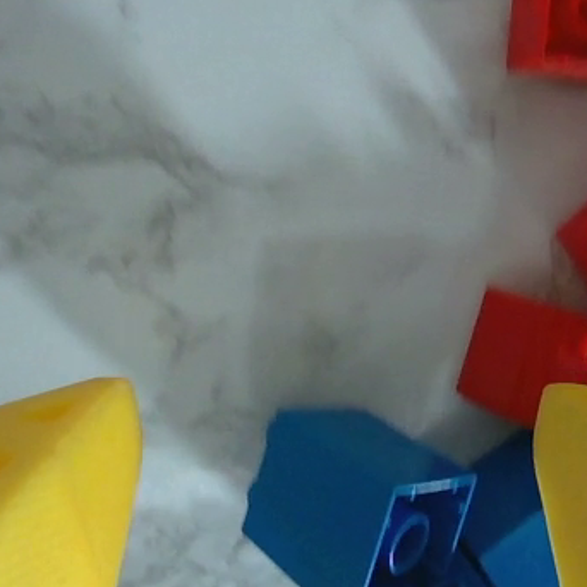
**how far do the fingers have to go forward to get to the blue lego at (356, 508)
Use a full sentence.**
To be level with the blue lego at (356, 508), the gripper must still advance 23 mm.

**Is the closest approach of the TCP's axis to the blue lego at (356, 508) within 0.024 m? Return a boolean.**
False

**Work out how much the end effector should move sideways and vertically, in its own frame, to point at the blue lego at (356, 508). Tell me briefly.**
Shift 4 mm to the right and 52 mm down.

